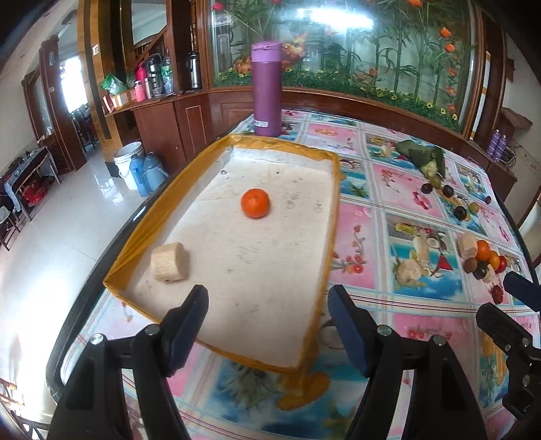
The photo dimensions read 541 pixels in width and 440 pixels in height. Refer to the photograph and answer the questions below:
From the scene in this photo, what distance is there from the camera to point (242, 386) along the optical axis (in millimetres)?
132

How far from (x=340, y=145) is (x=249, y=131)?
213 mm

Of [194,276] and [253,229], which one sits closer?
[194,276]

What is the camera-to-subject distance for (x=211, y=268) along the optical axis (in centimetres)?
20.7

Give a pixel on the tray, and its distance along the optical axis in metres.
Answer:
(223, 149), 0.311 metres

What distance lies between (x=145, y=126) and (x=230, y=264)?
1590mm

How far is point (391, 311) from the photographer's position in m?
0.170

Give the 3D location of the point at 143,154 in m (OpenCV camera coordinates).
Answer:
(-1.024, -0.653, 1.405)

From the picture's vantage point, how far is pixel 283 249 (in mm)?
222

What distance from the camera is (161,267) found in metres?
0.172

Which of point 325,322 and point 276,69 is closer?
point 325,322

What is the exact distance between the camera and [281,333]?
0.163 meters

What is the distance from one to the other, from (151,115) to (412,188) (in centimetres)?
156.8

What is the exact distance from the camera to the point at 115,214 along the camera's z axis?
4.619ft

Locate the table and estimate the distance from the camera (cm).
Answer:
(372,237), 23.3 cm

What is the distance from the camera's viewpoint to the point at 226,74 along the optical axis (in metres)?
1.061

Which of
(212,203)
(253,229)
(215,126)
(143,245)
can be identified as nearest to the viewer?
(143,245)

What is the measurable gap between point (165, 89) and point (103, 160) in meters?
1.920

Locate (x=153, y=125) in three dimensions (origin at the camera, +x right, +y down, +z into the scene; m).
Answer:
(-0.831, -0.786, 1.207)
